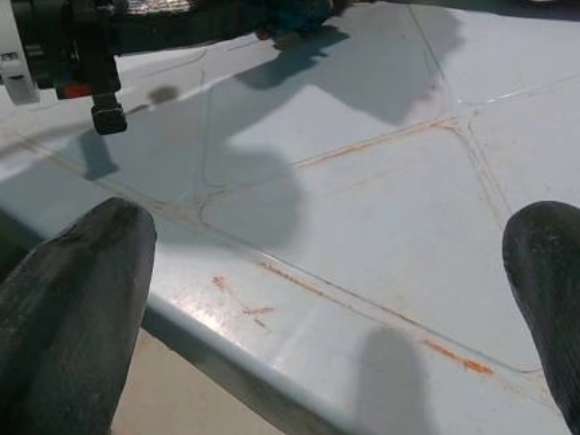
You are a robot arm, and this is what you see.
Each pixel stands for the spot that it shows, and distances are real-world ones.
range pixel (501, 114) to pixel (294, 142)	3.1 inches
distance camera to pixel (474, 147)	7.3 inches
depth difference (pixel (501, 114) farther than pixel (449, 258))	1.5 inches
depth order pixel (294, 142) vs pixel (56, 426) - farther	Pixel (294, 142)
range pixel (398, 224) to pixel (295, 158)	2.1 inches
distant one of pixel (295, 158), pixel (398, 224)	Pixel (295, 158)
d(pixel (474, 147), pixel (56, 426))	6.3 inches
